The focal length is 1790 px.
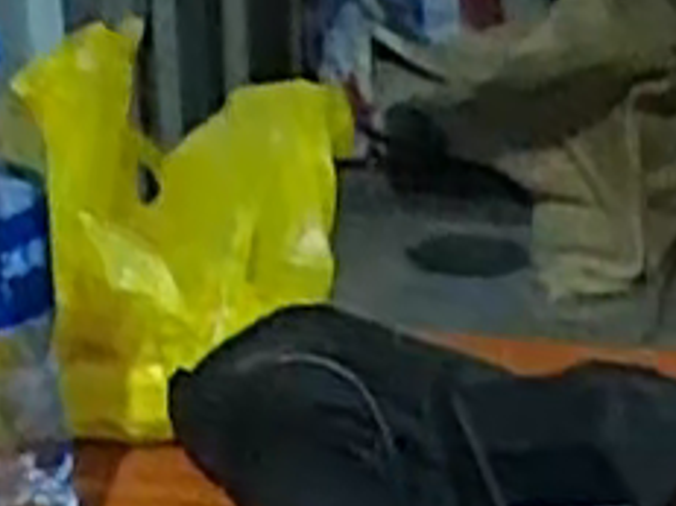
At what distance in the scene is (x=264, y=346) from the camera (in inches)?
32.75

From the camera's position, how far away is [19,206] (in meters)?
0.701

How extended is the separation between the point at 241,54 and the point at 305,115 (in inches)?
36.92

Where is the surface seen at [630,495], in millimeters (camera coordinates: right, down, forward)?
(125, 104, 773)

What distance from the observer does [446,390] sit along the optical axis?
31.51 inches

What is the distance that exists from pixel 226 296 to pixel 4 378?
230 millimetres

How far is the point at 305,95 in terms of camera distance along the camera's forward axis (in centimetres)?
107.4

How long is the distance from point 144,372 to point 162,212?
0.355 meters

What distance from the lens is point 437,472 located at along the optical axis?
779 mm

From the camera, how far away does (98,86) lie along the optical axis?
42.10 inches

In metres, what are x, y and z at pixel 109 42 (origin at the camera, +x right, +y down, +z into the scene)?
(-0.135, -0.125, 1.061)

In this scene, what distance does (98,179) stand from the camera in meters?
0.997

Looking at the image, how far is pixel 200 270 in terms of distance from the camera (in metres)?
0.952

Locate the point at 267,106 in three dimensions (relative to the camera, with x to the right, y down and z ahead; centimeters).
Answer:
(-4.3, -8.9, 109.5)

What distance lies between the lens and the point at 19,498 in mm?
732
